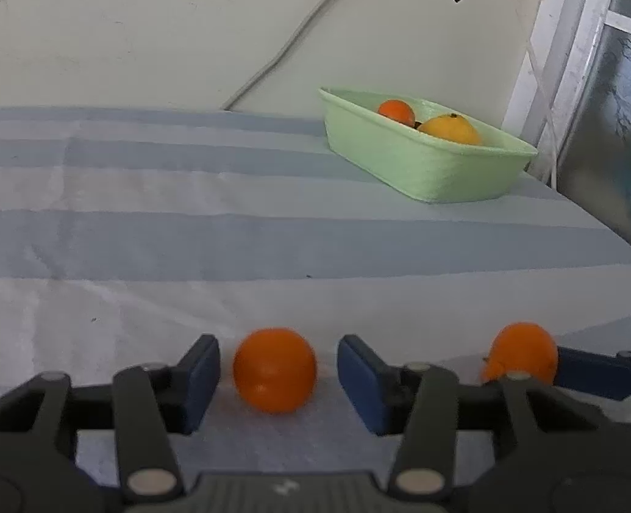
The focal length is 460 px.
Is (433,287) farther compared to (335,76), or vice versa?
(335,76)

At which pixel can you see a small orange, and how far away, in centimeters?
(274, 370), 13.8 centimeters

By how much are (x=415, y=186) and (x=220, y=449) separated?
0.26 metres

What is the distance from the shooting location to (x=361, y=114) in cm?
34.1

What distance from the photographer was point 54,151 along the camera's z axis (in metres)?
0.28

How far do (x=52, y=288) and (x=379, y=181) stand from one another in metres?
0.26

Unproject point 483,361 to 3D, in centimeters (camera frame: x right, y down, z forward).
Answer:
(8.0, 5.0, 20.2)

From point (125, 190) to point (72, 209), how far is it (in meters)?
0.04

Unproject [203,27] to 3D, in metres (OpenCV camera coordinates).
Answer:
(-0.113, -0.237, 0.417)

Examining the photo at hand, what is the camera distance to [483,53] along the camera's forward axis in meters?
0.56

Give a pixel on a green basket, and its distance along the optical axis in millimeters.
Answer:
[433, 175], 326 millimeters

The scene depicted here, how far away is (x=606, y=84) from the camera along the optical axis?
51.5 cm

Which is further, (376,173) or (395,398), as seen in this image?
(376,173)

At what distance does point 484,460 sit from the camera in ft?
0.49

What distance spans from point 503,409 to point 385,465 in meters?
0.07

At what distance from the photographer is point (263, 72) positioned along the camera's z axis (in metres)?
0.47

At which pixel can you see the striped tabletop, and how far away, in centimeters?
[91, 248], 20.2 centimeters

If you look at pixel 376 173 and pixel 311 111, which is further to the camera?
pixel 311 111

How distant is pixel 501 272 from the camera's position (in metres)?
0.28

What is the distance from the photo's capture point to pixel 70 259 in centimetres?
19.1
